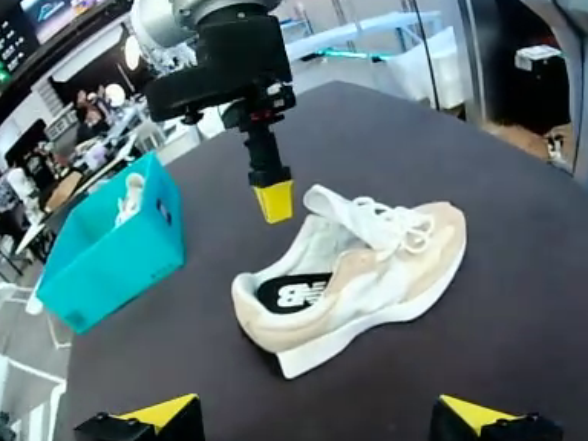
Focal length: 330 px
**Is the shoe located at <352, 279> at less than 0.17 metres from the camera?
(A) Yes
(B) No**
B

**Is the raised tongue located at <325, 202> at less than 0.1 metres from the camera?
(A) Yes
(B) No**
B

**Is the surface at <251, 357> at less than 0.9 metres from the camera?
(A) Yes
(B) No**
A

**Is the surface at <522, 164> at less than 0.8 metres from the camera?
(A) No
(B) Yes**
B

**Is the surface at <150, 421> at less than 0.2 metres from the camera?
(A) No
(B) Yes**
B

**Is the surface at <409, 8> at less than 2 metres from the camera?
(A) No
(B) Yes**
A

